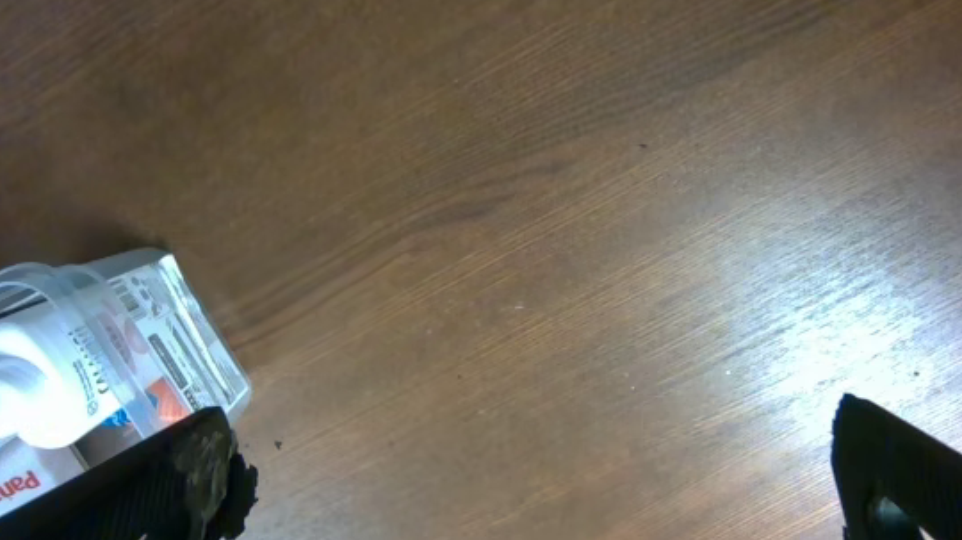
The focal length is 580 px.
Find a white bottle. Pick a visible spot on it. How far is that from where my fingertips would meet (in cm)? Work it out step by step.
Where the fingertips would meet: at (508, 440), depth ~ 9.5 cm
White bottle: at (38, 396), depth ~ 24.4 cm
Ahead = object depth - fingertip depth = 24.4 - 9.5 = 14.9 cm
Right of the fingertips ~ -20.1 cm
Down from the fingertips ~ 3.7 cm
Distance = sqrt(ahead**2 + right**2 + down**2) = sqrt(14.9**2 + (-20.1)**2 + 3.7**2) = 25.3 cm
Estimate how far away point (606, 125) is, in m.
0.33
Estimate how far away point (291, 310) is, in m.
0.35
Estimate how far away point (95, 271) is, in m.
0.27
